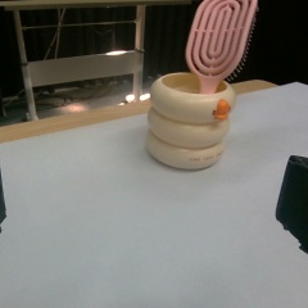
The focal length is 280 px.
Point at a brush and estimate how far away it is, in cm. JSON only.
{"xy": [220, 37], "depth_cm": 31.6}
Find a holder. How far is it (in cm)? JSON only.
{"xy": [189, 121], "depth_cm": 30.9}
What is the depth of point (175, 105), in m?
0.307
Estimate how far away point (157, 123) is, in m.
0.338
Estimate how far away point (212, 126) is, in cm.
31.2
